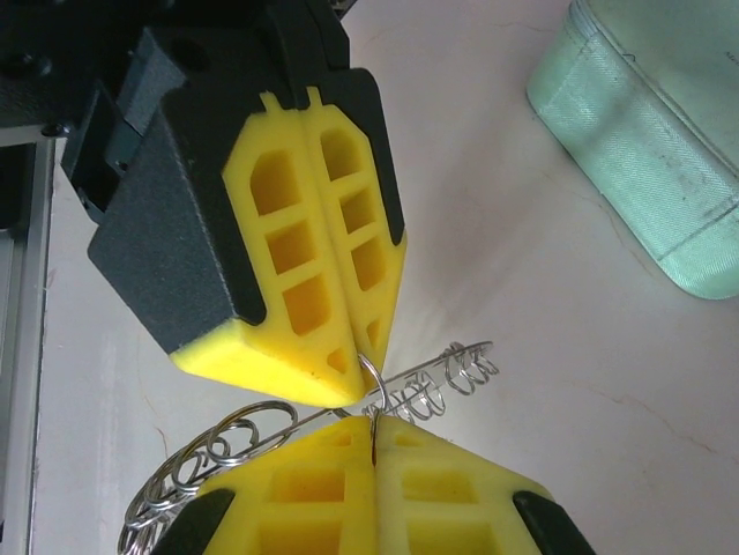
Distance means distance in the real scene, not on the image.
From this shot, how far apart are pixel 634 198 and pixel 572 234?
5.1cm

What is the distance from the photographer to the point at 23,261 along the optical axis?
0.29 metres

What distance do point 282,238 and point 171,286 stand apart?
2.2 centimetres

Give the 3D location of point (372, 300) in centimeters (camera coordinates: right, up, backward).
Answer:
(0.1, -0.5, -10.4)

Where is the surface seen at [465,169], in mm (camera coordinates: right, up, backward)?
(80, 87, -366)

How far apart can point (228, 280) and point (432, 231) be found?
276 mm

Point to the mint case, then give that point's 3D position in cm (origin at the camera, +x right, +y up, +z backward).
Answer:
[647,139], at (19.6, 9.7, -31.4)

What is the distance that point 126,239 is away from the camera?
0.276ft

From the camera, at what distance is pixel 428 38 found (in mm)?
432

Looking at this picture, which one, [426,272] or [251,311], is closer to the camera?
[251,311]

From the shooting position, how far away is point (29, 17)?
68 millimetres

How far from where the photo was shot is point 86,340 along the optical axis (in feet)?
0.90

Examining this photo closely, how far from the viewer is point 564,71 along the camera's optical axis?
356mm

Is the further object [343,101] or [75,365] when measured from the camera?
[75,365]

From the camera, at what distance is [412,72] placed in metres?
0.41

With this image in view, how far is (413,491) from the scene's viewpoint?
0.231 ft

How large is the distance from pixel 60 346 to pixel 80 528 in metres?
0.10

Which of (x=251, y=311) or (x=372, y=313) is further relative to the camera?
(x=372, y=313)
